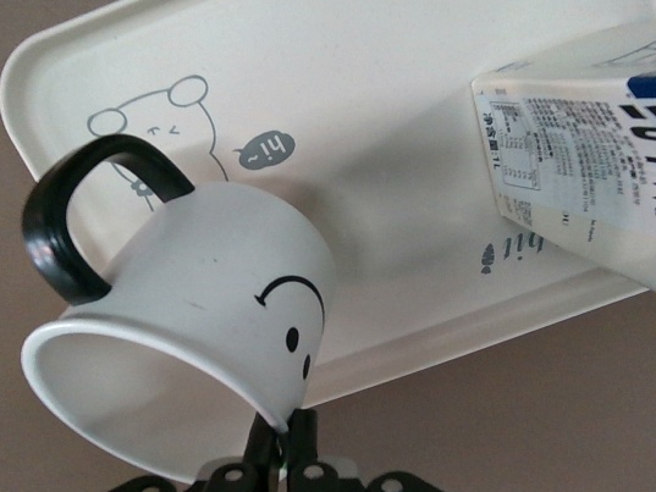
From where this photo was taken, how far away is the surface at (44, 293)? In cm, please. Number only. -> 24.4
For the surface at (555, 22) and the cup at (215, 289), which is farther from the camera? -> surface at (555, 22)
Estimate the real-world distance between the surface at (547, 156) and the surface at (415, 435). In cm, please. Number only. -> 18.8
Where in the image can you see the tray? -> (386, 94)
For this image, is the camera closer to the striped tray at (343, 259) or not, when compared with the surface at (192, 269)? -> not found
